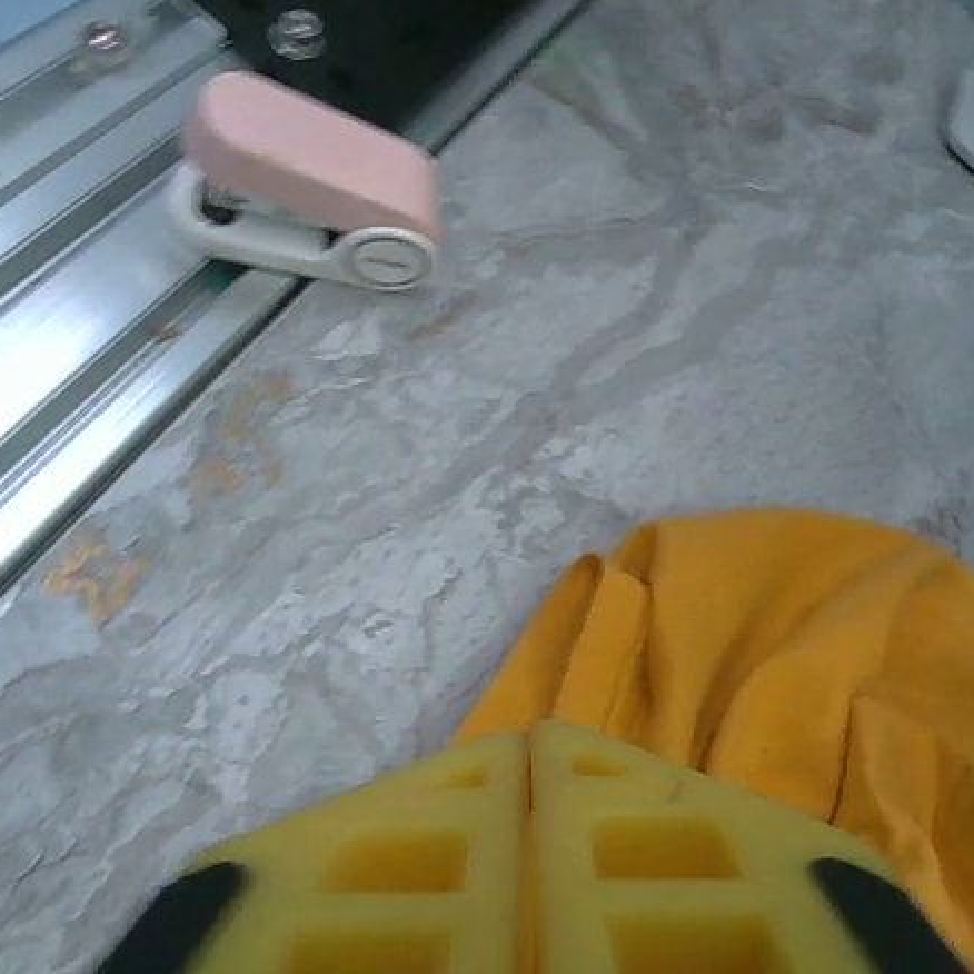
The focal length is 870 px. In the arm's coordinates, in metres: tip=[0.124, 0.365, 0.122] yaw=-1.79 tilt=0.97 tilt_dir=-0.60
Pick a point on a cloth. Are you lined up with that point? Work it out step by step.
Cloth: at (852, 663)
Where the gripper would land if lowered straight down: (283, 806)
Error right in the image ≈ 0.140 m
Error up in the image ≈ 0.034 m
Image right, in the arm's axes = (cos(yaw), sin(yaw)) = (cos(-1.79), sin(-1.79)) = (-0.217, -0.976)
Image up, in the arm's axes = (-sin(yaw), cos(yaw)) = (0.976, -0.217)
Move = error right × image right + error up × image up = 0.140 × (-0.217, -0.976) + 0.034 × (0.976, -0.217) = (0.003, -0.144) m
Target = tip + move = (0.124, 0.365) + (0.003, -0.144) = (0.127, 0.221) m
Distance to move = √(0.003² + (-0.144)²) = 0.144 m
Lined up (within 0.02 m)? 0.144 ≥ 0.02, so no
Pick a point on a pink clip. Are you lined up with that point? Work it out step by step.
Pink clip: at (307, 183)
Where the gripper would land if lowered straight down: (283, 806)
Error right in the image ≈ -0.016 m, after correcting for the viewing angle (in raw pixels, the point is right of the landing spot)
Error up in the image ≈ 0.129 m
Image right, in the arm's axes = (cos(yaw), sin(yaw)) = (cos(-1.79), sin(-1.79)) = (-0.217, -0.976)
Image up, in the arm's axes = (-sin(yaw), cos(yaw)) = (0.976, -0.217)
Move = error right × image right + error up × image up = -0.016 × (-0.217, -0.976) + 0.129 × (0.976, -0.217) = (0.129, -0.012) m
Target = tip + move = (0.124, 0.365) + (0.129, -0.012) = (0.253, 0.353) m
Distance to move = √(0.129² + (-0.012)²) = 0.130 m
Lined up (within 0.02 m)? 0.130 ≥ 0.02, so no
